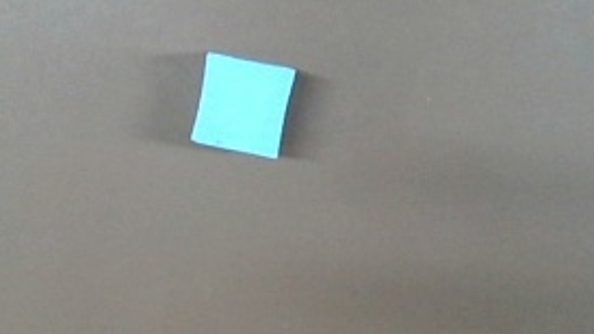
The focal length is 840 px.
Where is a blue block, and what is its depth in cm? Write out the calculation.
Pixel: (241, 109)
Endpoints: (234, 151), (252, 61)
Apparent size = sqrt((252 - 234)**2 + (151 - 61)**2) = 92 px
Physical size ~ 5.9 cm
Distance from the camera = focal length * physical size / apparent size = 840 * 5.9 / 92 = 53.9 cm
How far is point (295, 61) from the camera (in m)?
0.61
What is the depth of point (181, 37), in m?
0.60
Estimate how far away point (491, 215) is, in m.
0.62
